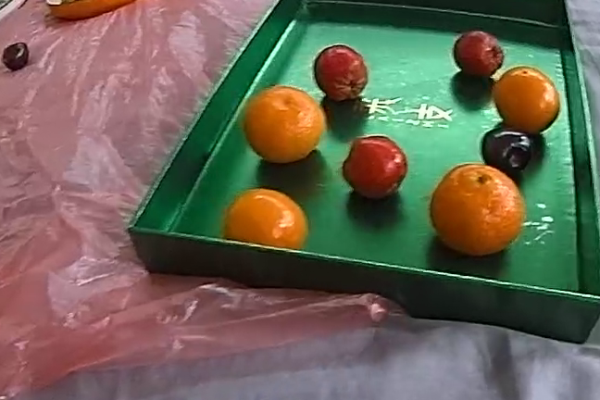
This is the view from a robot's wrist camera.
Q1. Does the dark purple fruit at (506, 147) lie within pixel columns 0 to width / 2?
A1. no

Q2. Would panning the wrist camera slightly right bring the dark purple fruit at (506, 147) nearer the image centre?
A2. yes

